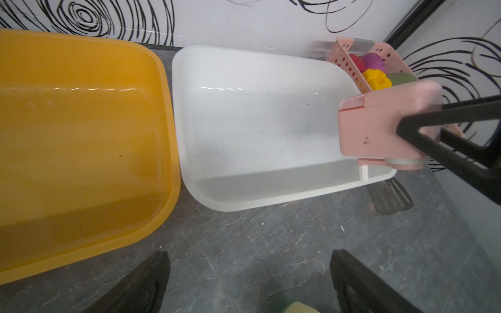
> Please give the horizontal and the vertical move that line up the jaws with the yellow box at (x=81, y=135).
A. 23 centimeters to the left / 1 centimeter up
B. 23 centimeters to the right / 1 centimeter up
A
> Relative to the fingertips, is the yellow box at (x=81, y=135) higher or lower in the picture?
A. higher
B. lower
A
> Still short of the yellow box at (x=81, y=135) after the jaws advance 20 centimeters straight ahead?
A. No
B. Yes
A
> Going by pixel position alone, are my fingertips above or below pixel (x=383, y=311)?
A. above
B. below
A
